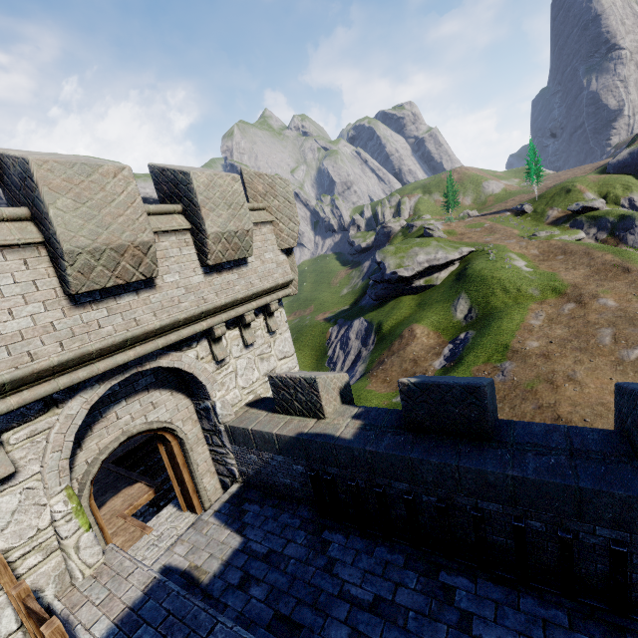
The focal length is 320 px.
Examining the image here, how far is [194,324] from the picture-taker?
671 centimetres

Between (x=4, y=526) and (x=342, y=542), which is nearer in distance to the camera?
(x=4, y=526)

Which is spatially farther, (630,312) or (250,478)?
(630,312)

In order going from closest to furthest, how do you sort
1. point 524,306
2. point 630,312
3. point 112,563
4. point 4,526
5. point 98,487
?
point 4,526 < point 112,563 < point 98,487 < point 630,312 < point 524,306

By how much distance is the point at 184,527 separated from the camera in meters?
7.48

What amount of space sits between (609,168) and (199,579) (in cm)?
8085

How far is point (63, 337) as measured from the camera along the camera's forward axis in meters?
4.68

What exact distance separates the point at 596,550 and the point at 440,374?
2728 cm

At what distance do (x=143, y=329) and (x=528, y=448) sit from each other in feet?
21.2

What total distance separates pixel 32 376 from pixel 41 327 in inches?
26.6

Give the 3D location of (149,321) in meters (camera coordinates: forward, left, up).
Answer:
(5.75, 3.06, -0.04)

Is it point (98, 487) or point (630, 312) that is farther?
point (630, 312)

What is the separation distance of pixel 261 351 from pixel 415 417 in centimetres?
471

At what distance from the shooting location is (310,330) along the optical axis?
59062 millimetres

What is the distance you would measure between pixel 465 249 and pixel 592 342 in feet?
78.8

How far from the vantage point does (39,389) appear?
4477 millimetres

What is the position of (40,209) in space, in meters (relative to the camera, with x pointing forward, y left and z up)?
(4.29, 3.74, 1.47)

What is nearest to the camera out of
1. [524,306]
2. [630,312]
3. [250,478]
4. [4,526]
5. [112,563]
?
[4,526]

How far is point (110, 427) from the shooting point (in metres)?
6.20

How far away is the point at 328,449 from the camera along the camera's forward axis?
19.4ft

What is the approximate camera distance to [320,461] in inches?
241

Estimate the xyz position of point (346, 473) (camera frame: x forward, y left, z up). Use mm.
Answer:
(5871, -505, -2835)

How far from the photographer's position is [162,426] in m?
6.95
